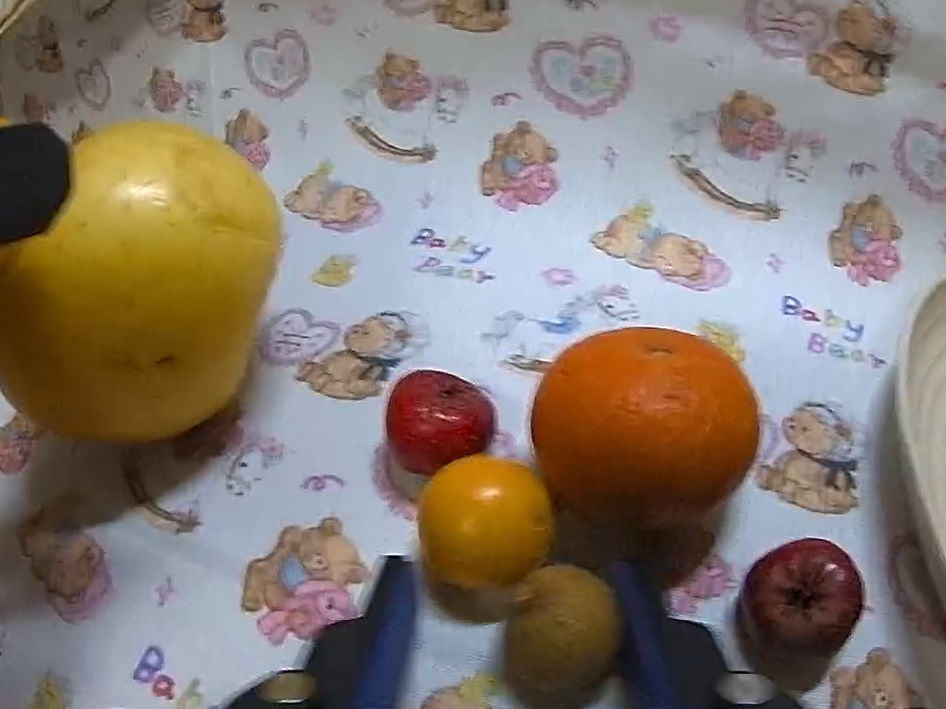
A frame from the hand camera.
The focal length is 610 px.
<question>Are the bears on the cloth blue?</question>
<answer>No, the bears are brown.</answer>
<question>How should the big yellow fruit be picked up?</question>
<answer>Open the gripper wide and hold it gently around the middle so it doesn't bruise or roll.</answer>
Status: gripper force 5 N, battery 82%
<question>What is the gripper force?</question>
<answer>The gripper force is 5 N.</answer>
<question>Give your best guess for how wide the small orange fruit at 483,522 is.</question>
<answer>0.027 m</answer>
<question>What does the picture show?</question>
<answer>Several round fruits in yellow, orange, red and brown sit on a white cloth printed with teddy bears, with gripper fingers at the bottom edge.</answer>
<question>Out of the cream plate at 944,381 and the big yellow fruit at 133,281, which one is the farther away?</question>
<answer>the cream plate</answer>
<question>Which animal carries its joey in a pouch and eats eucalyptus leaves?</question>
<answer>The koala.</answer>
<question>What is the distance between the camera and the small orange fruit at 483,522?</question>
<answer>0.113 m</answer>
